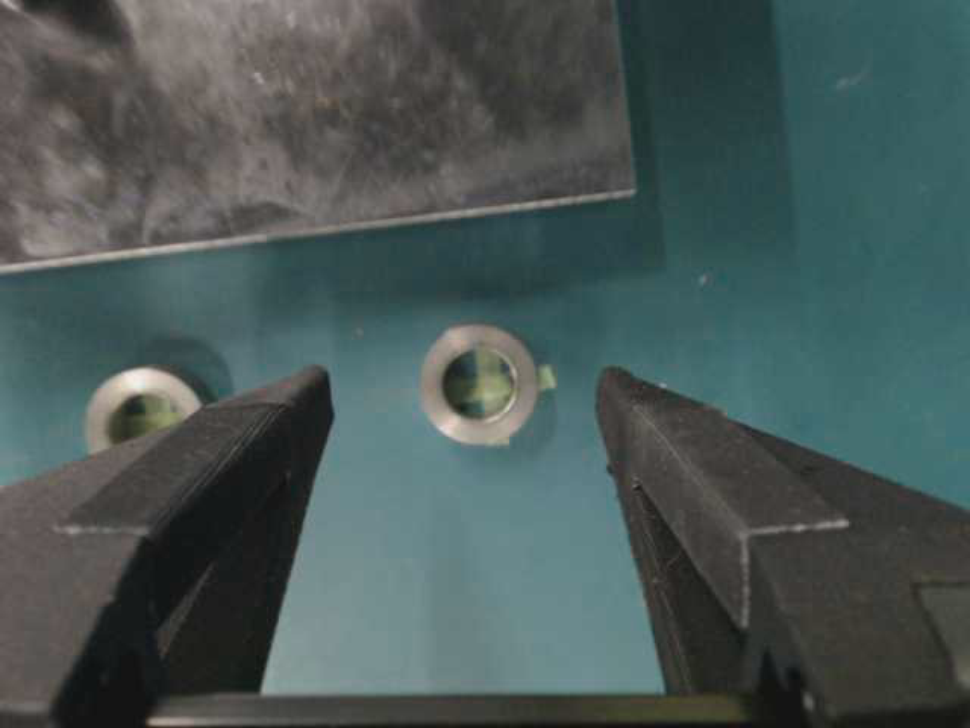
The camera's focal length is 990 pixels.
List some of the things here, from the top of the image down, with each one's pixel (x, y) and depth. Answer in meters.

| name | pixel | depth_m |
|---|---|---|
| silver metal ring | [453, 343] | 0.207 |
| silver metal ring | [106, 402] | 0.199 |

